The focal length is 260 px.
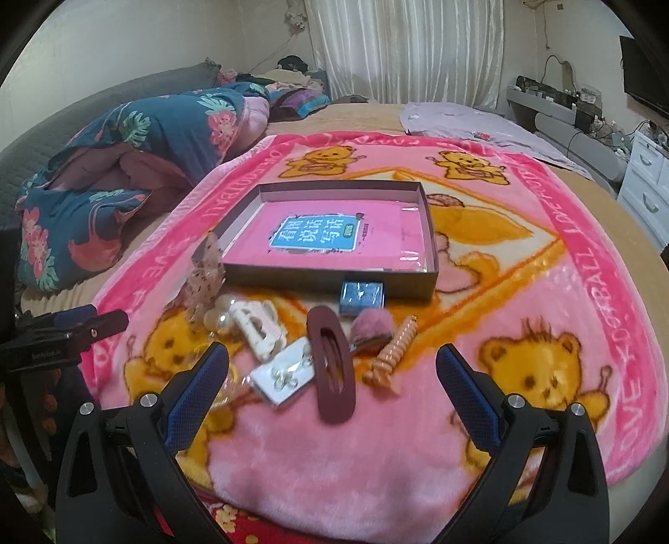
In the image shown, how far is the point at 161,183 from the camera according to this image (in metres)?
0.554

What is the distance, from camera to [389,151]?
0.621 metres

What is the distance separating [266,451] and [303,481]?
40mm

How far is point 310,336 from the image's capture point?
219mm

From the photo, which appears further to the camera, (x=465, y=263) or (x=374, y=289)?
(x=465, y=263)

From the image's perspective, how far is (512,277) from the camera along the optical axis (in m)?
0.271

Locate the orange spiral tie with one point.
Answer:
(389, 356)

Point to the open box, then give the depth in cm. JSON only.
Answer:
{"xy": [431, 234], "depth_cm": 29.9}

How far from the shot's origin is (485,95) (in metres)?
1.881

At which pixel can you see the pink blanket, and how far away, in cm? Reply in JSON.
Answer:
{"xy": [544, 260], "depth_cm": 28.6}

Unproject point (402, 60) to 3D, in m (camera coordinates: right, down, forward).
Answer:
(0.710, -2.174, 1.846)

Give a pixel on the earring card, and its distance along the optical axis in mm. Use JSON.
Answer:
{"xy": [284, 373], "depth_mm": 203}

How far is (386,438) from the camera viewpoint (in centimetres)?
16.9

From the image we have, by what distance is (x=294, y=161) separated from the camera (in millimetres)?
633

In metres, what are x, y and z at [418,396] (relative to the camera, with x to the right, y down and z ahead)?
(0.072, 0.102, 0.190)

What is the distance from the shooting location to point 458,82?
1876mm

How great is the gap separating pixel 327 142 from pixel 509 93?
2682mm

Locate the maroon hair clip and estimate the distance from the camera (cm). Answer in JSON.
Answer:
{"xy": [335, 373], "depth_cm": 20.1}

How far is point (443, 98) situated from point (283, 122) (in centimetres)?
198.4

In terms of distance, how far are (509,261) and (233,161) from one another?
698 millimetres

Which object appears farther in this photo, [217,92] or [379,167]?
[217,92]

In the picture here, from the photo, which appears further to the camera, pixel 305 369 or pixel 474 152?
pixel 474 152
